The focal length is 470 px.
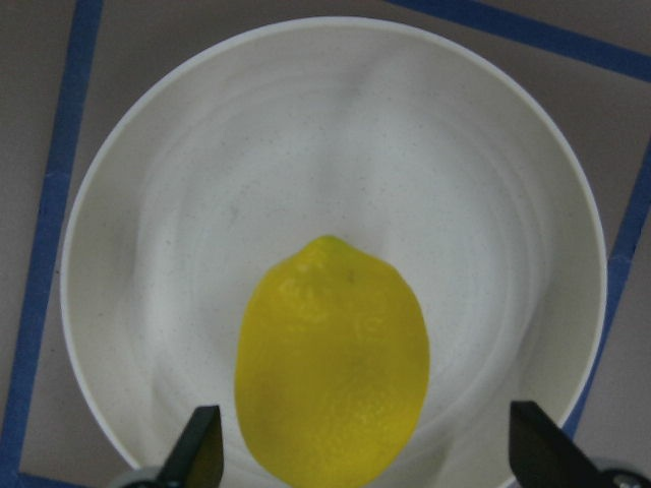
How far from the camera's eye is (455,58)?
0.163m

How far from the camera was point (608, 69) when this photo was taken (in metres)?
0.188

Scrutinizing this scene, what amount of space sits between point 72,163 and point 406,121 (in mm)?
132

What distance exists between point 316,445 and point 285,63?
127 mm

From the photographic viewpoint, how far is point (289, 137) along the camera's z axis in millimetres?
183

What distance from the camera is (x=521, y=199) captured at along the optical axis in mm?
186

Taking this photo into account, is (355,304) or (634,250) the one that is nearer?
(355,304)

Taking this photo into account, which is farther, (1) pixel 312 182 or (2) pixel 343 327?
(1) pixel 312 182

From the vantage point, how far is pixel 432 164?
0.614 ft

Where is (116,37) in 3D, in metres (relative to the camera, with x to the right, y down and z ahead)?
(-0.080, -0.079, 0.180)

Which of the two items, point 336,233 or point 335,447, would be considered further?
point 336,233

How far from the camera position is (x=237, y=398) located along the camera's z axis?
0.153m

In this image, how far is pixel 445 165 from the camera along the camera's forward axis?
0.187m

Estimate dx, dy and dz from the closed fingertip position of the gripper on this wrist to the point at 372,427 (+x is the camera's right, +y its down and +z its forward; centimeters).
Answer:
(0.1, -0.4, -2.3)

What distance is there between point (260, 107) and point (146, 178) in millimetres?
50

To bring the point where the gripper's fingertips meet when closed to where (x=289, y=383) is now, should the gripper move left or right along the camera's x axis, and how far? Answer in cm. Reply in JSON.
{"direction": "left", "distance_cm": 2.3}

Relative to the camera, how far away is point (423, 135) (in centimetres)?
18.4

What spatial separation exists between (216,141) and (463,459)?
0.534 feet

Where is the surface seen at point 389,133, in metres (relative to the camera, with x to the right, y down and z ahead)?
(0.024, -0.043, 0.184)

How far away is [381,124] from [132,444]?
6.08 inches

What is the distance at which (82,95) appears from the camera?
182 mm

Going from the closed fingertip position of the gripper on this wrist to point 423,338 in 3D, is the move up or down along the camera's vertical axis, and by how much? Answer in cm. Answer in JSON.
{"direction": "up", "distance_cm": 2.8}

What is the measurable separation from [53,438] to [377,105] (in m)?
0.195

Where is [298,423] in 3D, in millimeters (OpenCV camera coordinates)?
(-8, 52, 138)

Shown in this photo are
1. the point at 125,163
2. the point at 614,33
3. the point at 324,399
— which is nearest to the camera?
the point at 324,399

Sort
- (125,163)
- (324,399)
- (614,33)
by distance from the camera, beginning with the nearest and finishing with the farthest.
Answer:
1. (324,399)
2. (125,163)
3. (614,33)

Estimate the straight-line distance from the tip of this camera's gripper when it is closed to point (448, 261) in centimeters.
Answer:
7.2
